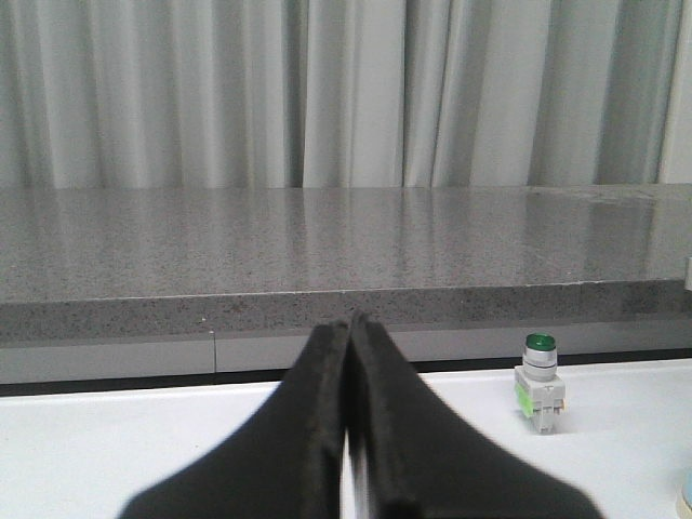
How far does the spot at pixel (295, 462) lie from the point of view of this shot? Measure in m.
approx. 0.067m
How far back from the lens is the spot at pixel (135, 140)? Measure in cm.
approx. 108.3cm
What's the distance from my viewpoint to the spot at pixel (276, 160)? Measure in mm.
approx. 1118mm
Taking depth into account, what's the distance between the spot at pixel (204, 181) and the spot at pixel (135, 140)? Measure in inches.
approx. 6.1in
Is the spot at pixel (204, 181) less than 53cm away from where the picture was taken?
no
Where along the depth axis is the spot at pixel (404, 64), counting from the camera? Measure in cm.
approx. 110.6cm
